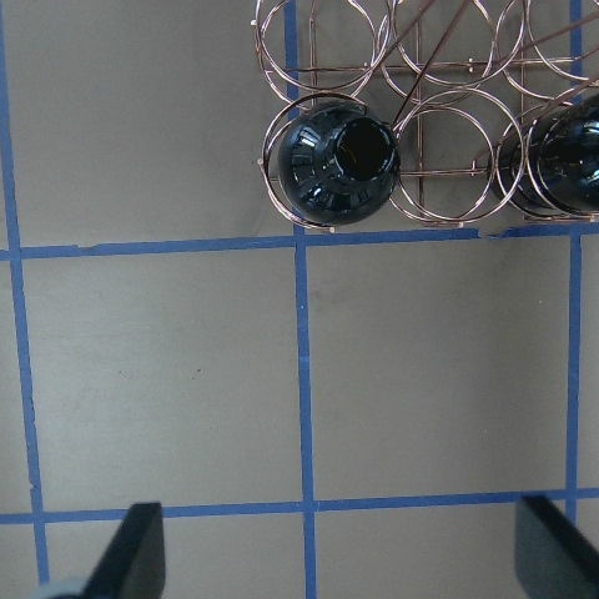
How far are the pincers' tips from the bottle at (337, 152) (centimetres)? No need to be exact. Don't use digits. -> fourteen centimetres
